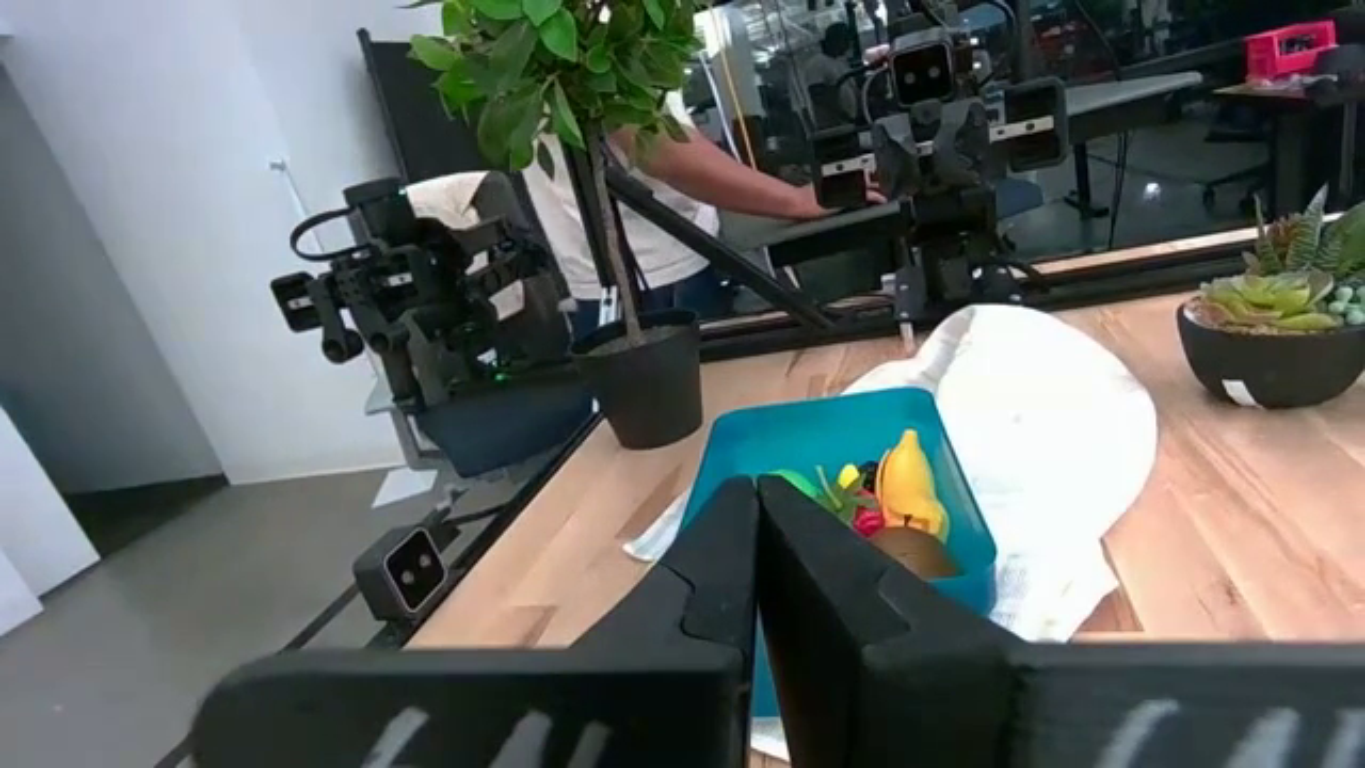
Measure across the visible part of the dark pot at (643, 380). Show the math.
Actual size ≈ 9.1 cm
Opposite edges: (596, 395), (697, 368)
Apparent size = sqrt((697 - 596)^2 + (395 - 368)^2) = 105 px
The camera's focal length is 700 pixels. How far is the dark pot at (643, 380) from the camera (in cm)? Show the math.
Distance from the camera = focal length * actual size / apparent size = 700 * 9.1 / 105 = 60.7 cm
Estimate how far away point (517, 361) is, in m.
0.942
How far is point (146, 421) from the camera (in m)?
3.479
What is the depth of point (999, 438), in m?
0.431
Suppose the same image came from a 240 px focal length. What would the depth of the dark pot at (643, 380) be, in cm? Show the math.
Distance from the camera = focal length * actual size / apparent size = 240 * 9.1 / 105 = 20.8 cm
